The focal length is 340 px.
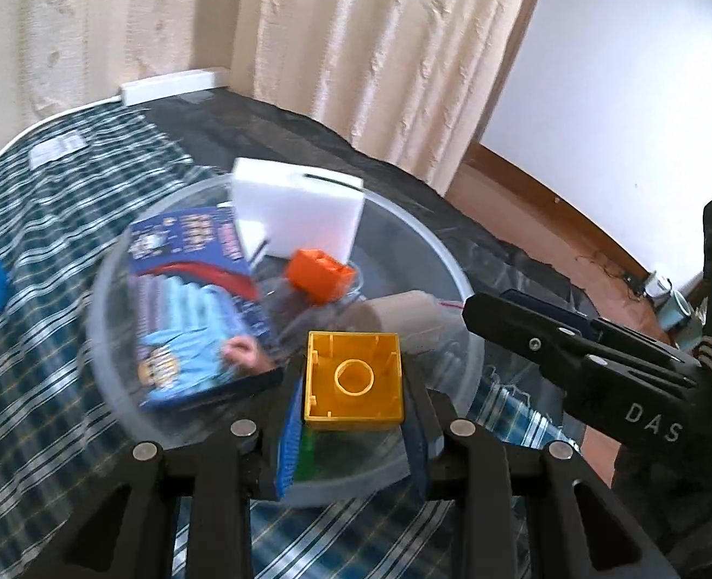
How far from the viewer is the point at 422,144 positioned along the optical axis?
123.0 cm

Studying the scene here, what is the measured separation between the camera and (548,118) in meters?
1.858

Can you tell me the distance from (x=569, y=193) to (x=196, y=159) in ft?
8.482

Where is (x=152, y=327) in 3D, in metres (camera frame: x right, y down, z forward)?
(-0.083, 0.016, 0.118)

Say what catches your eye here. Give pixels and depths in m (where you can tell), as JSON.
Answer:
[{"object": "clear bowl", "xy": [441, 262]}, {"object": "orange block", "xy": [319, 273], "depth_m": 0.190}, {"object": "blue box", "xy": [197, 295], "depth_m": 0.132}, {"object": "white sponge", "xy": [300, 217], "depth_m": 0.205}, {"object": "yellow block", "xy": [353, 380], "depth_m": 0.105}]

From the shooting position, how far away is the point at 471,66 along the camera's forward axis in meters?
0.974

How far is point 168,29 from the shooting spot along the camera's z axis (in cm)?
33.4

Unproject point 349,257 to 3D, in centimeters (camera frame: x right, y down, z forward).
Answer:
(-0.5, -2.4, 24.9)

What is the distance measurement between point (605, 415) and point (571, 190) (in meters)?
2.632

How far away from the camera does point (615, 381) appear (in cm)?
7.0

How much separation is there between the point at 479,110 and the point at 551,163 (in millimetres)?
1279

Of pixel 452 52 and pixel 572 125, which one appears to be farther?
pixel 572 125

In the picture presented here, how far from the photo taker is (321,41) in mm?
466

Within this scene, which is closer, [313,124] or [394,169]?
[394,169]

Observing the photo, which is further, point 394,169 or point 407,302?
point 394,169

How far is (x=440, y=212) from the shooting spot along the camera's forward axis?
12.68 inches

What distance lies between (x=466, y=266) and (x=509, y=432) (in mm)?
146

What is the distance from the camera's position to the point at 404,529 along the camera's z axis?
0.435 feet
